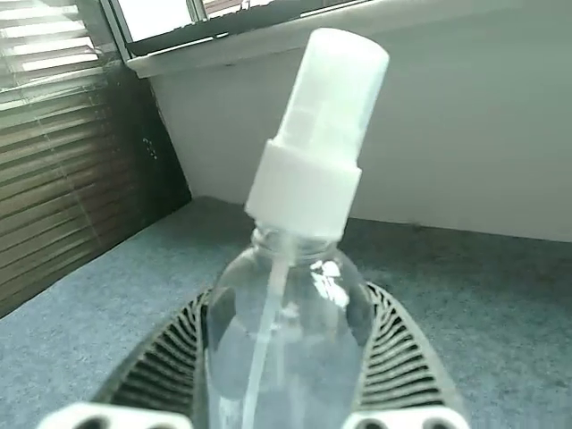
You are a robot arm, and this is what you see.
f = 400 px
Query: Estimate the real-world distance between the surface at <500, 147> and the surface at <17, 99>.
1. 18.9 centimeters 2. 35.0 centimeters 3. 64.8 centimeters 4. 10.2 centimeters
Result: 3
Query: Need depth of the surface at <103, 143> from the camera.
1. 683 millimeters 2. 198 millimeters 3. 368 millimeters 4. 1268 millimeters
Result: 1
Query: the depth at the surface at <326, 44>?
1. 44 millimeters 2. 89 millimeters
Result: 2
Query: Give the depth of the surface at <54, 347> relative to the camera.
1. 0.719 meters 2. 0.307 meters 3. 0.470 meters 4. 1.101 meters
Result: 3
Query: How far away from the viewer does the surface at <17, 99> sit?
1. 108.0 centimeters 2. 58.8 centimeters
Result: 2
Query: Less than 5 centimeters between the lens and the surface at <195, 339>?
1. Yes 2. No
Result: 2
